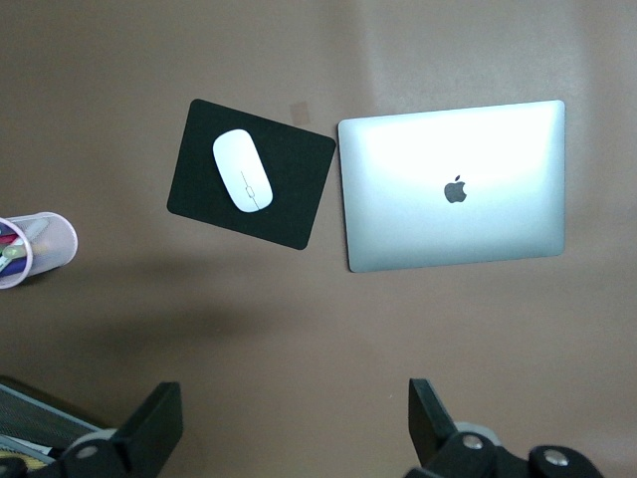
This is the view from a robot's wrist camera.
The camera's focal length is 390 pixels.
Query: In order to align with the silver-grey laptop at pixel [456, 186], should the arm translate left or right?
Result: That's right.
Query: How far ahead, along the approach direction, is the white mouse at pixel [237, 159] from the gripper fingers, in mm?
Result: That'd be 361 millimeters.
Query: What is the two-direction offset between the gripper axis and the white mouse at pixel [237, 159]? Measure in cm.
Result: The in-plane displacement from the gripper axis to the white mouse at pixel [237, 159] amounts to 10.2 centimeters to the left and 14.2 centimeters up.
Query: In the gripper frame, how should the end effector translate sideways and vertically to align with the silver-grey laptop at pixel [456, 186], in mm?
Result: The alignment correction needed for the silver-grey laptop at pixel [456, 186] in gripper coordinates is 194 millimeters to the right and 107 millimeters up.
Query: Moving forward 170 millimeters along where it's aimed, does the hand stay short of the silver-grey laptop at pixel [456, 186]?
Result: Yes
